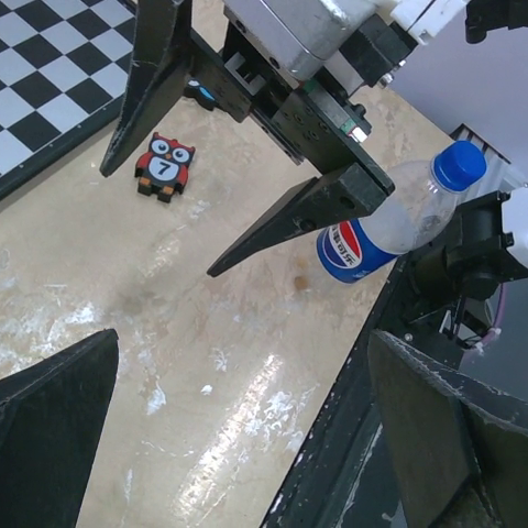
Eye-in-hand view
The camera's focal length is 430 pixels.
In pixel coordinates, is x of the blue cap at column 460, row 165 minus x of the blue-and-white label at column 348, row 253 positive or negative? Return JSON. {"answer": "positive"}
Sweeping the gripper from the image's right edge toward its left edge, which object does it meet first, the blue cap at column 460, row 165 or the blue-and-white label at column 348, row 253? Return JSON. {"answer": "the blue cap"}
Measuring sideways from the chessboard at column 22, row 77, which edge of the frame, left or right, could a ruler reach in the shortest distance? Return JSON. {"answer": "left"}
